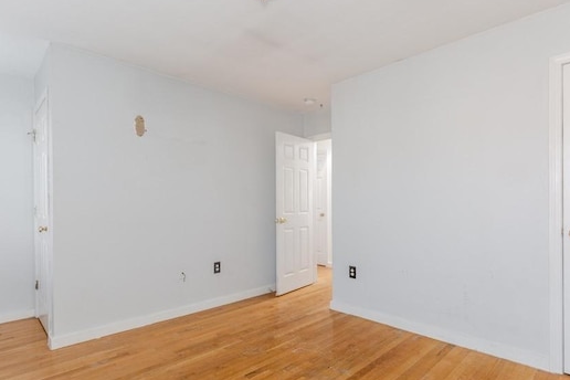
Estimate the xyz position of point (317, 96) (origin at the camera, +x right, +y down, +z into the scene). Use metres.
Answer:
(0.39, -1.11, 4.07)

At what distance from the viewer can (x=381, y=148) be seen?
10.5ft

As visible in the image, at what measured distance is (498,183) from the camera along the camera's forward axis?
247cm

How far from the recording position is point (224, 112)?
3950 mm

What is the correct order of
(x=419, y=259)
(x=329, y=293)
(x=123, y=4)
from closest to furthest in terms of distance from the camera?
(x=123, y=4)
(x=419, y=259)
(x=329, y=293)

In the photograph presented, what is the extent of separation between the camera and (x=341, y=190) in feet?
11.5

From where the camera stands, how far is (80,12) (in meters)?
2.35

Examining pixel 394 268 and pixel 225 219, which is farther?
pixel 225 219

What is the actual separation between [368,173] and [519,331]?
1737 mm

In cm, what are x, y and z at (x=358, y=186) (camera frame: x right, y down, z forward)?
(74, -4, 337)

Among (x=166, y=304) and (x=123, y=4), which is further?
(x=166, y=304)

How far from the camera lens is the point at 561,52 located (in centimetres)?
223

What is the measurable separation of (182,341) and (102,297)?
32.7 inches

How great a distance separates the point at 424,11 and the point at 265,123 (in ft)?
7.99

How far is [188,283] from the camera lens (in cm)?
353

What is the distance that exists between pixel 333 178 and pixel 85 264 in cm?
244

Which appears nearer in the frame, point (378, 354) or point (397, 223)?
point (378, 354)

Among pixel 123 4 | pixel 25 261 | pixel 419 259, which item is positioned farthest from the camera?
pixel 25 261

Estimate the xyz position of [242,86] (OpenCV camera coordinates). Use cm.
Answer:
(-46, -112, 376)

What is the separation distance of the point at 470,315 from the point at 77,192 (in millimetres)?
3341

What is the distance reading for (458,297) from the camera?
265 centimetres

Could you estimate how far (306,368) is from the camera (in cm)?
228

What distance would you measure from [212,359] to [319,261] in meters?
3.97
